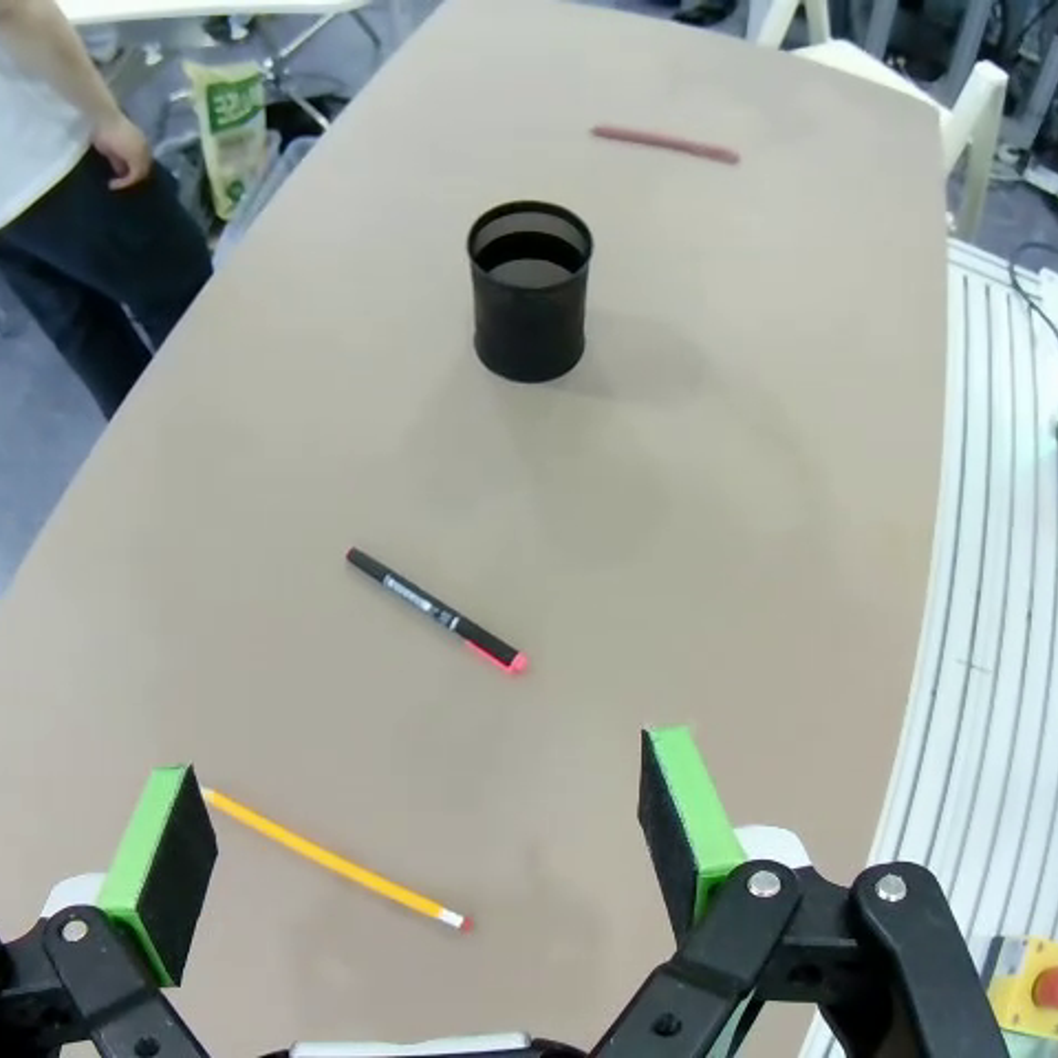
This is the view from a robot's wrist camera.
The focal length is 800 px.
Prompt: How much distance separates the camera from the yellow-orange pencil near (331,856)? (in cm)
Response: about 43.5 centimetres

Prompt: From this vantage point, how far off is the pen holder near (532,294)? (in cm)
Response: about 48.0 centimetres

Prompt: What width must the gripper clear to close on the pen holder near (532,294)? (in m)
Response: about 0.074 metres

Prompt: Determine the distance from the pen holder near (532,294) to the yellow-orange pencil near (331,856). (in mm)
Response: about 360 millimetres

